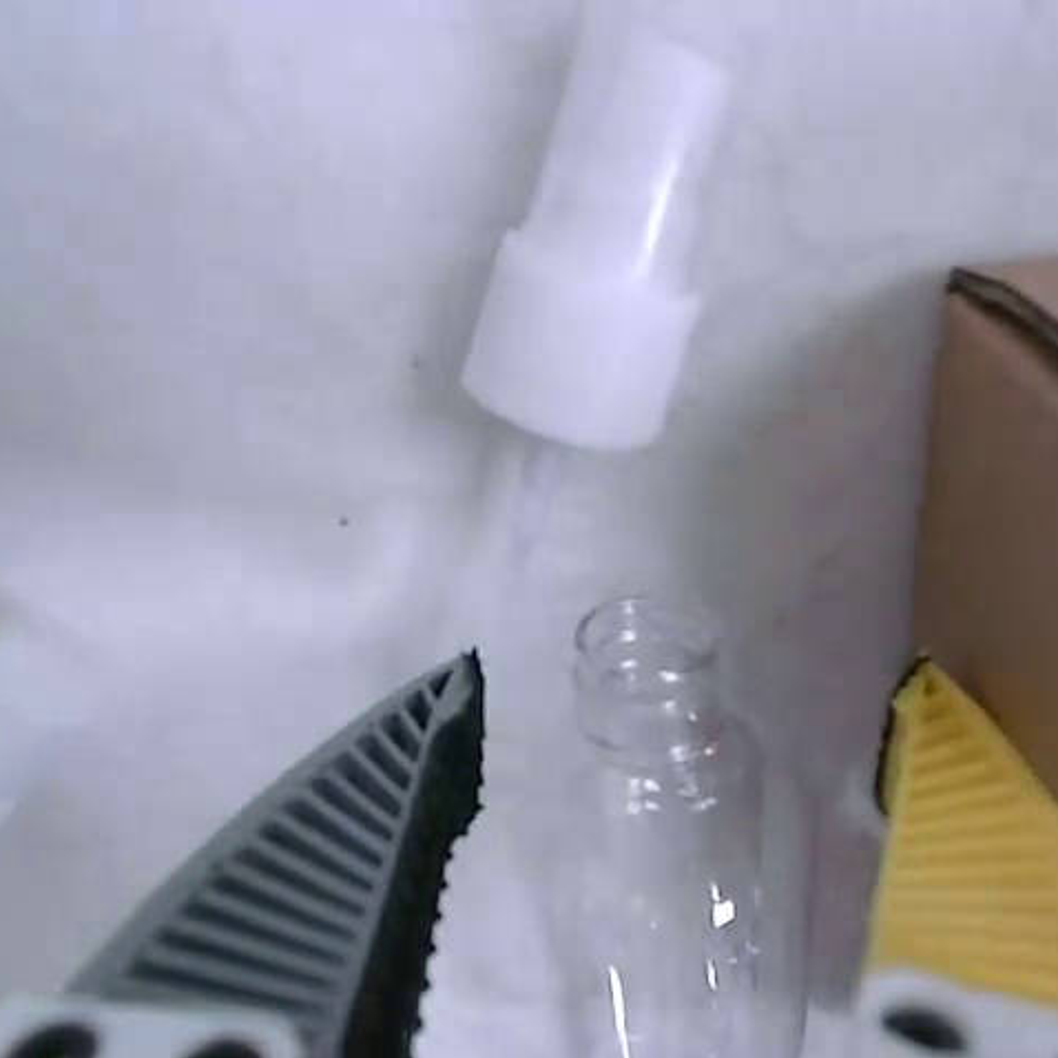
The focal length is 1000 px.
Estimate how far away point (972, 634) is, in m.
0.114
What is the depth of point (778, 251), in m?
0.116
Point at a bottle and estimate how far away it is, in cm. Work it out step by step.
Position in the image: (671, 875)
Opposite edges: (585, 830), (760, 830)
Apparent size = 760 - 585 = 175 px
Actual size ≈ 2.9 cm
Depth = focal length * actual size / apparent size = 1000 * 2.9 / 175 = 16.6 cm
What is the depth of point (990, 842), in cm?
9.4
